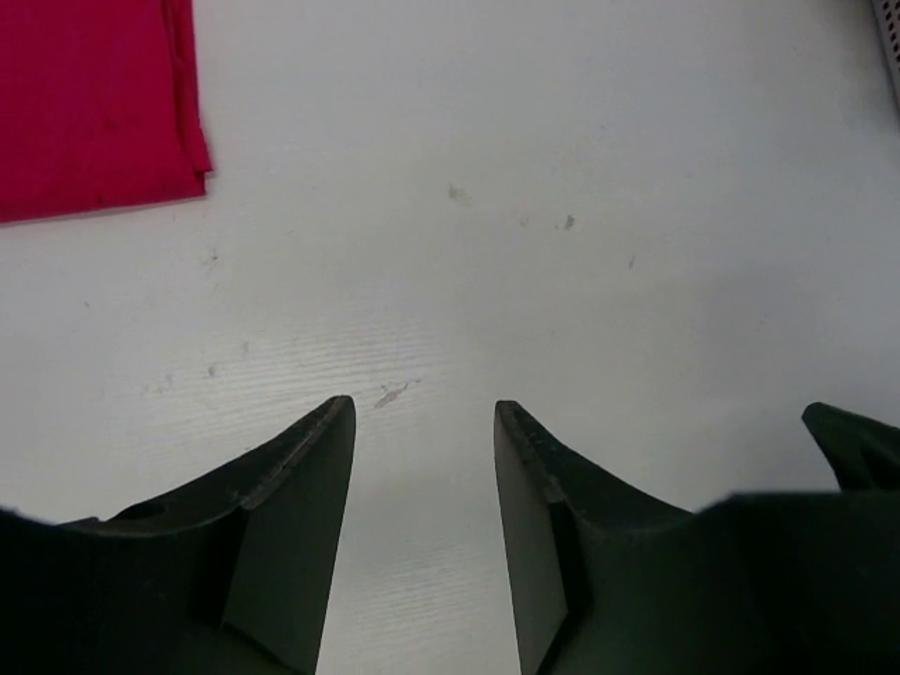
Q: Relative to my fingertips, how far to the side is the red cloth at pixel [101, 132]?
A. 25.1 cm to the right B. 25.1 cm to the left
A: B. 25.1 cm to the left
Q: Along the viewing direction, how far away is the red cloth?
A. 40.3 cm B. 22.1 cm
A: A. 40.3 cm
